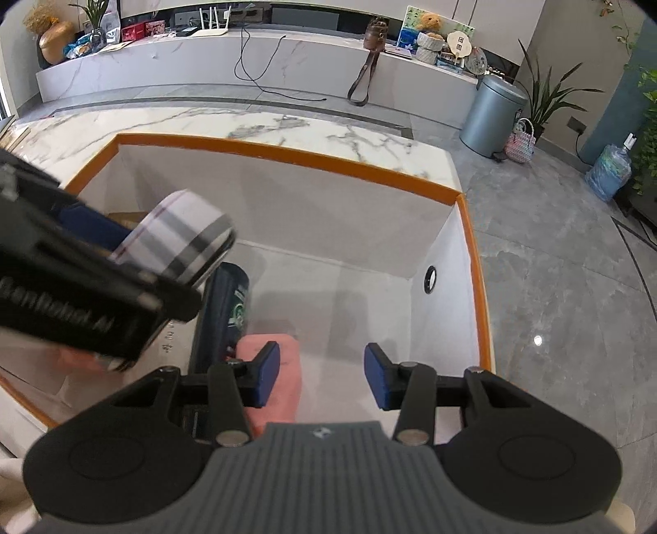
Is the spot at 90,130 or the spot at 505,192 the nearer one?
The spot at 90,130.
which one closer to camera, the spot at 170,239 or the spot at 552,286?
The spot at 170,239.
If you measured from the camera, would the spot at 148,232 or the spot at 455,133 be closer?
The spot at 148,232.
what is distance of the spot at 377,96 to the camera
141.7 centimeters.
